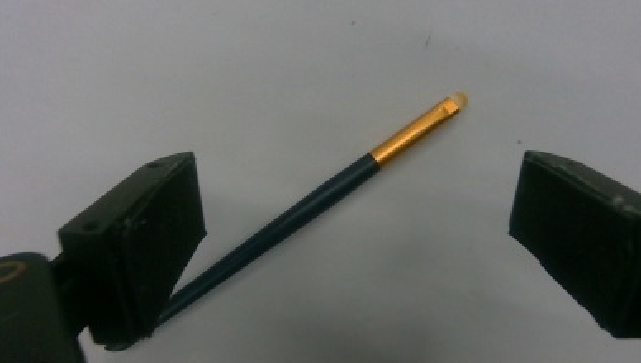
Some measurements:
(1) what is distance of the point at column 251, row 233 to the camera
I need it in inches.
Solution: about 5.0 in
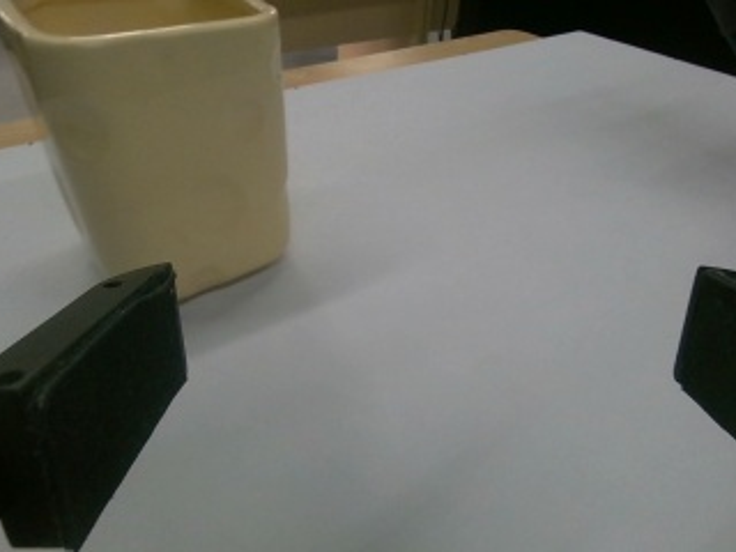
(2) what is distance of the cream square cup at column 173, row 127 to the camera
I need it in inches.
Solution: about 6.7 in
